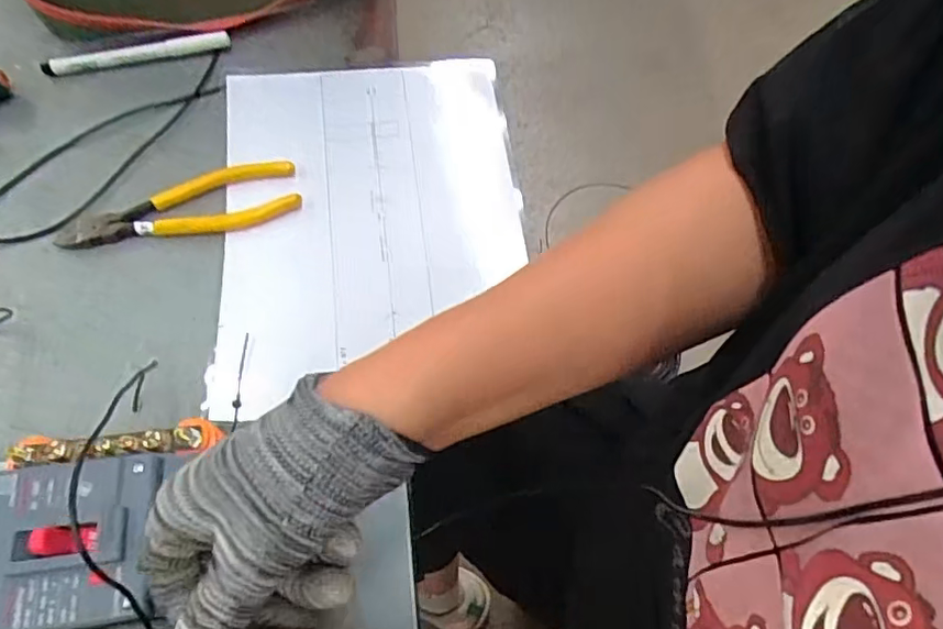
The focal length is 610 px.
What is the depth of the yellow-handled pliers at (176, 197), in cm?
43.7
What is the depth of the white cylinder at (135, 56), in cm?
48.6
